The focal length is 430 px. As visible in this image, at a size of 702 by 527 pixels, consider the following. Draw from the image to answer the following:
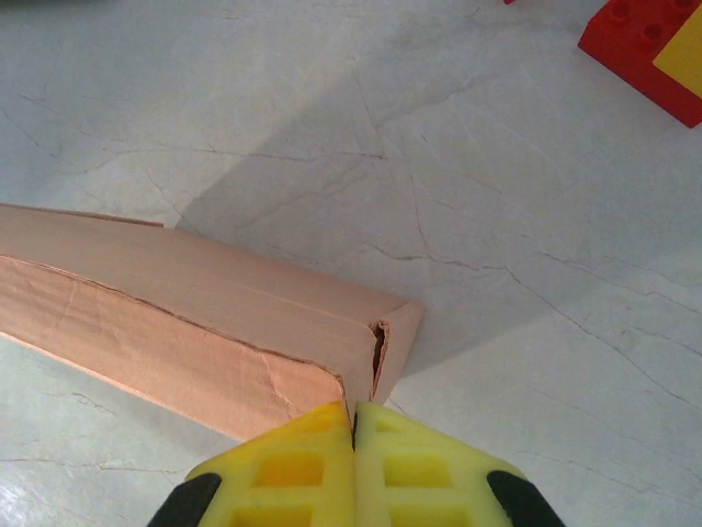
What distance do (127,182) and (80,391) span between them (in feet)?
0.41

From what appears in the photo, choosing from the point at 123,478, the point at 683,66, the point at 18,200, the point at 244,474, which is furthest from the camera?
the point at 18,200

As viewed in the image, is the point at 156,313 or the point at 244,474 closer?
the point at 244,474

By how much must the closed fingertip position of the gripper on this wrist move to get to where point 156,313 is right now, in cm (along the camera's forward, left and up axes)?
(2.4, 5.3, 2.2)

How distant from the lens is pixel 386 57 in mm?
225

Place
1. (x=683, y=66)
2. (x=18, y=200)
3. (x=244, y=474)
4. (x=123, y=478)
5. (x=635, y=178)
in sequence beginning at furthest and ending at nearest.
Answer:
1. (x=18, y=200)
2. (x=123, y=478)
3. (x=635, y=178)
4. (x=683, y=66)
5. (x=244, y=474)

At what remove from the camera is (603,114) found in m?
0.20

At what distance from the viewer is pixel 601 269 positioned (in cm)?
19.2

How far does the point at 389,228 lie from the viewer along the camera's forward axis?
216 millimetres

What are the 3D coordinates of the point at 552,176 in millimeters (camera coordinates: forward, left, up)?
(200, -96, 41)

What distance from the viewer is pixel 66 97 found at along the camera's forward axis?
0.899 feet

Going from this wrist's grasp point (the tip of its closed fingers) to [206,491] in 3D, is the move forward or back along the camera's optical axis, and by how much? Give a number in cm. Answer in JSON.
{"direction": "back", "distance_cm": 3.3}

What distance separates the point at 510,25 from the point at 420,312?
148 millimetres

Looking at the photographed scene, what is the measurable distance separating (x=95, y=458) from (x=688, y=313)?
0.31 metres

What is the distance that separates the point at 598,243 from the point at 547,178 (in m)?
0.04

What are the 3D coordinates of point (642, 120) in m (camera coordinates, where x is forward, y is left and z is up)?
(0.193, -0.134, 0.066)

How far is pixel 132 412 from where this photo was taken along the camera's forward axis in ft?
0.79

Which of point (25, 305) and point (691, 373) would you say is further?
point (691, 373)

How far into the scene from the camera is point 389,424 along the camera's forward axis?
8.0cm

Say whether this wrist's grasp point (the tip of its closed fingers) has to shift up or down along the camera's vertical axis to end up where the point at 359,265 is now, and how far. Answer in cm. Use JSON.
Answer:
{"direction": "up", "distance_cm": 3.5}

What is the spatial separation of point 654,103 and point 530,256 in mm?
88

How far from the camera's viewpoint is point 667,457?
0.587ft

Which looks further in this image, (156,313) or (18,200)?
(18,200)

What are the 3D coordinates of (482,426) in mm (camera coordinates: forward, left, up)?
(197, -63, -74)

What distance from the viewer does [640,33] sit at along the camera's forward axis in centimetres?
17.7

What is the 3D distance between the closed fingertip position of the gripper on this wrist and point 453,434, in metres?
0.12

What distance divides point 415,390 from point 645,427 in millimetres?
98
